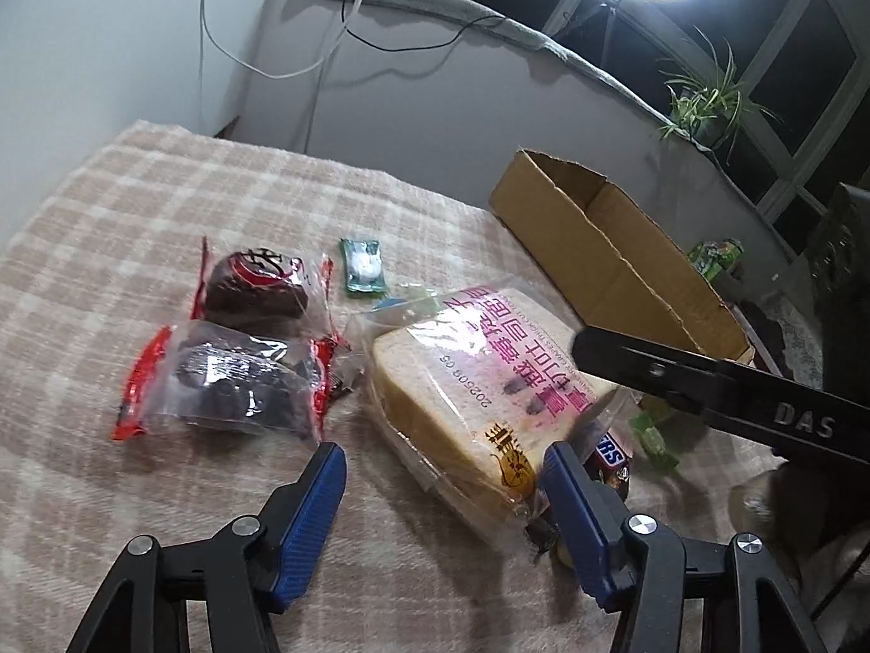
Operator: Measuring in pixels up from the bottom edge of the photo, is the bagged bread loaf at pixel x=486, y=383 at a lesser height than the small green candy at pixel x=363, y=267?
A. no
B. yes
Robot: B
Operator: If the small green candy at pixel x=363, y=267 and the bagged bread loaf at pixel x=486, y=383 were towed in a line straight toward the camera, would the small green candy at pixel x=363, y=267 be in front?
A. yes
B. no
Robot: B
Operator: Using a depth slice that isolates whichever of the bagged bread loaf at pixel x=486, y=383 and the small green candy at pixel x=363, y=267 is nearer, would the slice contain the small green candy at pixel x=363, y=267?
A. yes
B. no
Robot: B
